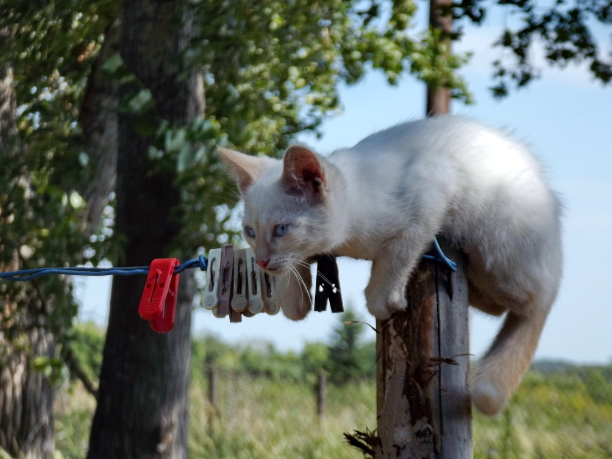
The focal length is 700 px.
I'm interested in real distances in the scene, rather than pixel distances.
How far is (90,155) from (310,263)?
4096mm

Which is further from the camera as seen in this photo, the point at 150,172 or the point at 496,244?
the point at 150,172

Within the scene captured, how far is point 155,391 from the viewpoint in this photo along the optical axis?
516 centimetres

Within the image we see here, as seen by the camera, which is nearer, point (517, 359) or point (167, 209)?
point (517, 359)

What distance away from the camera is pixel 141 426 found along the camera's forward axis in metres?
5.18

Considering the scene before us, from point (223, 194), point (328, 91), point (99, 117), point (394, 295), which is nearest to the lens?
point (394, 295)

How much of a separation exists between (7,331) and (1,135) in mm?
1596

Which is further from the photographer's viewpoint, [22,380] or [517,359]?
[22,380]

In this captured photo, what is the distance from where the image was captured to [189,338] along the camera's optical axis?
536 cm

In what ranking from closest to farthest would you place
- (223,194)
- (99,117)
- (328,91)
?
(223,194) → (99,117) → (328,91)

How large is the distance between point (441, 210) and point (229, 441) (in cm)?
625

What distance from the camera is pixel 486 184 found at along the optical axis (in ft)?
7.32

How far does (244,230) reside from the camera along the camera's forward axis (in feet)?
7.90

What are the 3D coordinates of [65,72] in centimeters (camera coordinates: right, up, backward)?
(-208, 136, -601)

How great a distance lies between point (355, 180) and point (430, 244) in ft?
1.07

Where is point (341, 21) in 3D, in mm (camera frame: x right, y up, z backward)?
(377, 2202, -7344)

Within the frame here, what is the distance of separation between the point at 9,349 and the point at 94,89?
2365 millimetres

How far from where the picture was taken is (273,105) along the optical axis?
6.74 metres

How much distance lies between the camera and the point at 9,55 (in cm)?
532

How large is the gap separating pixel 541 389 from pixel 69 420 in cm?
648

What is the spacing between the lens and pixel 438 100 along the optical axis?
7.49m

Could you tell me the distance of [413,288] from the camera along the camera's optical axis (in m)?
2.10

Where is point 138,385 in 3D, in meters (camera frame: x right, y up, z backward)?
(-1.24, -1.16, -5.17)
